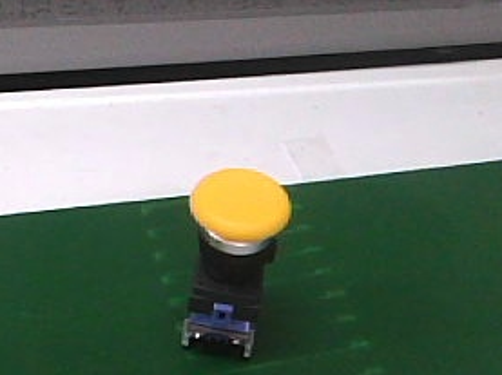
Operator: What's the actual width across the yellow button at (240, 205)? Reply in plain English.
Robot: I'd estimate 1.5 in.
